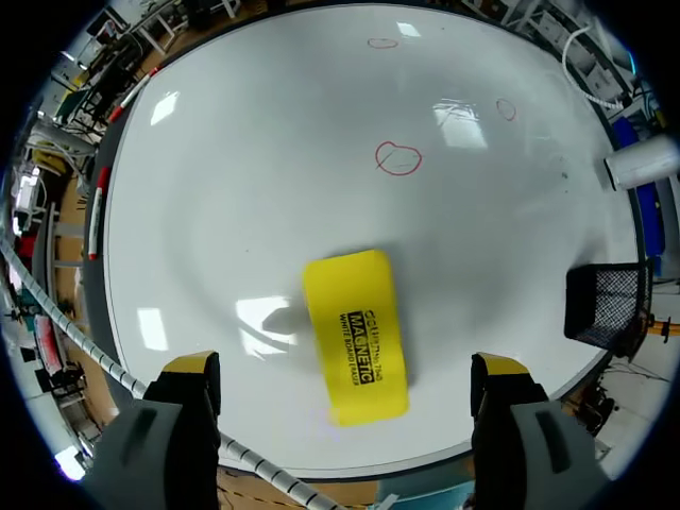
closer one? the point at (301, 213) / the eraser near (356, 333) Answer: The eraser near (356, 333).
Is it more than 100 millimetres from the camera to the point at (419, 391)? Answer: Yes.
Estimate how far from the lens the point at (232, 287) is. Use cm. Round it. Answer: 15 centimetres.
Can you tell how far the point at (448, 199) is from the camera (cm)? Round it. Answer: 15 centimetres.
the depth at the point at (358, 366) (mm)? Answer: 119 millimetres.
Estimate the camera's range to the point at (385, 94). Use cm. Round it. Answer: 15 centimetres.
